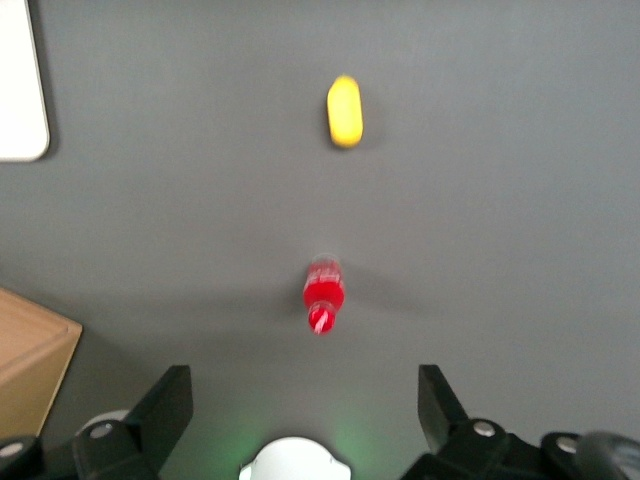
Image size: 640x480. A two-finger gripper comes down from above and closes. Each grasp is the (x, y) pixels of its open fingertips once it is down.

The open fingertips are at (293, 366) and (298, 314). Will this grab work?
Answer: No

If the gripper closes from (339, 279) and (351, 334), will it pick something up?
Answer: No

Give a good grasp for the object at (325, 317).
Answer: [[301, 311], [343, 312]]

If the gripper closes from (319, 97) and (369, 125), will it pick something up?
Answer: Yes

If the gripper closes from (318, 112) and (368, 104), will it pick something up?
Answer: Yes

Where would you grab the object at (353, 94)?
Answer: [[321, 116], [366, 112]]

